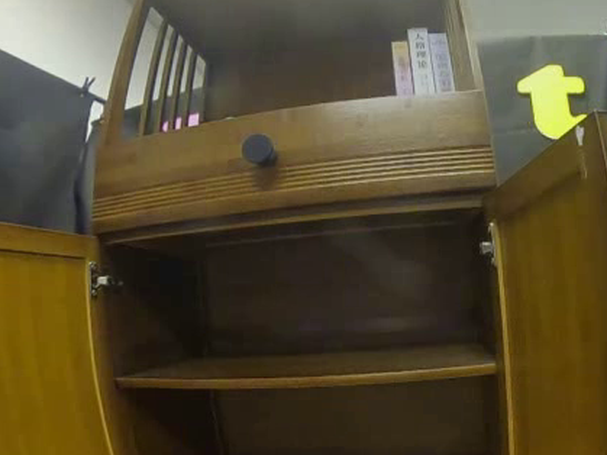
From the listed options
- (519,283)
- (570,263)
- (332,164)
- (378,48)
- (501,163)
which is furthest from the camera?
(501,163)

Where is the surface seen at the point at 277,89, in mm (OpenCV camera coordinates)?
(-71, -350, 1005)

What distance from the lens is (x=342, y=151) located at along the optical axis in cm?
57.3

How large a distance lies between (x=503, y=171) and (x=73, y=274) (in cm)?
108.9

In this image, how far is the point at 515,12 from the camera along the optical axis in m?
1.340

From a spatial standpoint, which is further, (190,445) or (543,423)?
(190,445)

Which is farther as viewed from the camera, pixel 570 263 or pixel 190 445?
pixel 190 445

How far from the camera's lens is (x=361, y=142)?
1.871 feet

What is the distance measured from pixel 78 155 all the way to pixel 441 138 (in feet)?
4.644

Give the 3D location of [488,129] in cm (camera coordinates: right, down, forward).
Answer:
(22.4, -14.4, 53.7)

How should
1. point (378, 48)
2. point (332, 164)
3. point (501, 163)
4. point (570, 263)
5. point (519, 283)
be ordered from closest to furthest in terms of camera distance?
1. point (570, 263)
2. point (519, 283)
3. point (332, 164)
4. point (378, 48)
5. point (501, 163)

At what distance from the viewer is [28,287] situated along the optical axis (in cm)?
49.8

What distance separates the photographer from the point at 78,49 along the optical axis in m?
1.735

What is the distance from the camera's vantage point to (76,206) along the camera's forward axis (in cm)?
150.0

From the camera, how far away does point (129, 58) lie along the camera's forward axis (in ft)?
2.428

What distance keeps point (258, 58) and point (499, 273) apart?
833 millimetres

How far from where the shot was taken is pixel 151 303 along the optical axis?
2.456ft

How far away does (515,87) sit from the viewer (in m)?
1.253

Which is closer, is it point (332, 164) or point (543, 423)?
point (543, 423)

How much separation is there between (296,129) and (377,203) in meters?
0.157

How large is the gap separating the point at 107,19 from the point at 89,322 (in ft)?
6.653

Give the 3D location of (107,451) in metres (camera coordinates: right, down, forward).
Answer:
(-0.299, 0.335, 0.547)

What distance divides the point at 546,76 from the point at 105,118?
1.220 m
